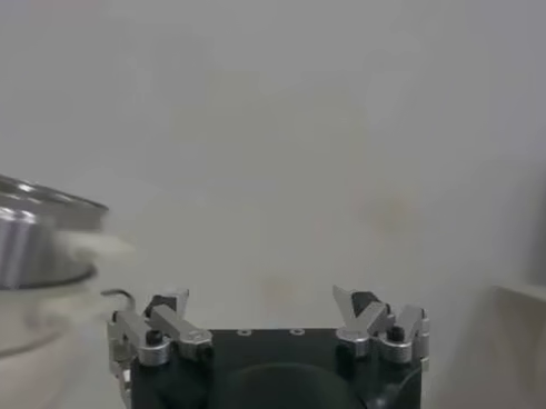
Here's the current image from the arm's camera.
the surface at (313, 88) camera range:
68.3 cm
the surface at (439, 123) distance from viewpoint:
67.0 cm
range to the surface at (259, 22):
70.3 cm
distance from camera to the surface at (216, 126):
69.7 cm
